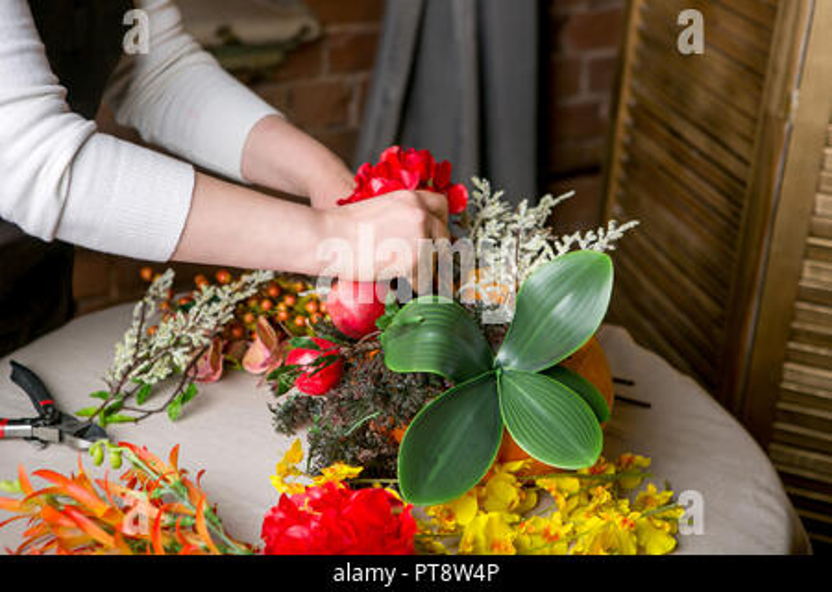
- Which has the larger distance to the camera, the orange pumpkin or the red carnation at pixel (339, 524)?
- The orange pumpkin
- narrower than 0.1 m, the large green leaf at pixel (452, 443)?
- Yes
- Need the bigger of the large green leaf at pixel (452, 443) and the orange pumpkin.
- The orange pumpkin
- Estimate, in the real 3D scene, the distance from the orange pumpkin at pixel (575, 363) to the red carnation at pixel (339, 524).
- 0.305 m
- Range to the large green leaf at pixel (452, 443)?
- 1.136 m
